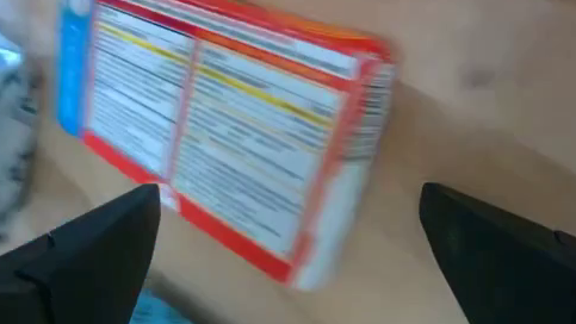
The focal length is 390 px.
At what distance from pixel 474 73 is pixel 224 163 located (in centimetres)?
7.5

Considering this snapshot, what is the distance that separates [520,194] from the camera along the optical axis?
0.101 m

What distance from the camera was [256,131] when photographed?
0.381ft

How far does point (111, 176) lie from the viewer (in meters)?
0.186

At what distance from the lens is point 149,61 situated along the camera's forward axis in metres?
0.131

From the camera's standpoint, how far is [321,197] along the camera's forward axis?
0.112 meters

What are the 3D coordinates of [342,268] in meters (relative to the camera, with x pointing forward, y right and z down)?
(0.133, 0.018, 0.035)

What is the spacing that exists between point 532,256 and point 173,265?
14.6cm

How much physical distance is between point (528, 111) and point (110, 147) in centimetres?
14.1

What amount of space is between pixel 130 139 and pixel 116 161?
0.047 feet

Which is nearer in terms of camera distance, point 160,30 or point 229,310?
point 160,30

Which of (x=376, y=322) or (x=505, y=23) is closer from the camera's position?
(x=505, y=23)

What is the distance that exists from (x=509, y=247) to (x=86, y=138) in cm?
15.4

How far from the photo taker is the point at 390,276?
0.125 m

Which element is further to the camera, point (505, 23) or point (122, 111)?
point (122, 111)

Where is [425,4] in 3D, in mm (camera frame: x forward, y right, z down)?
(97, 34, -40)

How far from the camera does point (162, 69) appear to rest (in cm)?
12.9

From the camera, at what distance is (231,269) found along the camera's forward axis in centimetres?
16.0

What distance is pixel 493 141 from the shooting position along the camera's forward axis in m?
0.099

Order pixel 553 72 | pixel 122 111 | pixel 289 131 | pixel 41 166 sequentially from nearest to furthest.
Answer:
1. pixel 553 72
2. pixel 289 131
3. pixel 122 111
4. pixel 41 166

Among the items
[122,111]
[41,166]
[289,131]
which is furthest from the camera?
[41,166]

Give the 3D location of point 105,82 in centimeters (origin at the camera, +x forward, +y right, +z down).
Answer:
(14.6, -7.1, -3.1)

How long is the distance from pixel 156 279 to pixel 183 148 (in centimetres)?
8.8
